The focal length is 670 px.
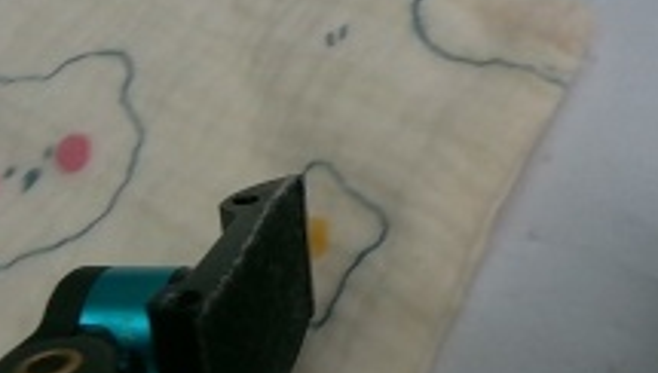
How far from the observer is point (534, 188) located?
0.373ft

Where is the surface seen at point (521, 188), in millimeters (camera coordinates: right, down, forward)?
(34, 0, 114)

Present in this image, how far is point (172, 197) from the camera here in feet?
0.440

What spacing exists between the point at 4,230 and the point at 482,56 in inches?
3.91

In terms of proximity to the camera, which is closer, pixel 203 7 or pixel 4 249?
pixel 4 249

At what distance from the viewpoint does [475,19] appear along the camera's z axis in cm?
13.8

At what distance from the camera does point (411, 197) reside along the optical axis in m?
0.120

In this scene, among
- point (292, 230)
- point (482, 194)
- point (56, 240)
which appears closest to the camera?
point (292, 230)

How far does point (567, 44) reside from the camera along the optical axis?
128 millimetres

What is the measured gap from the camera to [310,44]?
14.6 centimetres

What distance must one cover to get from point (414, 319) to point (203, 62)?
77 mm

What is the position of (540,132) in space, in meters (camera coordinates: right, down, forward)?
(0.039, -0.010, 0.119)

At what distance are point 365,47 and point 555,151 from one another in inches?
1.87

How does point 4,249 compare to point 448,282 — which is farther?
point 4,249

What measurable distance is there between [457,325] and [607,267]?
2.6 cm

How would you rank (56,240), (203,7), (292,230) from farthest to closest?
(203,7) > (56,240) > (292,230)

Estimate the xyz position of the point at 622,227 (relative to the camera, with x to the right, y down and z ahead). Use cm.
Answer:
(4.9, 0.7, 10.5)

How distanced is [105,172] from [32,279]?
2.4 centimetres

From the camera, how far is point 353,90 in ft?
0.447

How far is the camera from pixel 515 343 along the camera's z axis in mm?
101

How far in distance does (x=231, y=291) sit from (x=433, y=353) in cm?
4.4

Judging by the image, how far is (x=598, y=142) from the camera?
0.115 meters

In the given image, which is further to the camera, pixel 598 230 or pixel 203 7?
pixel 203 7
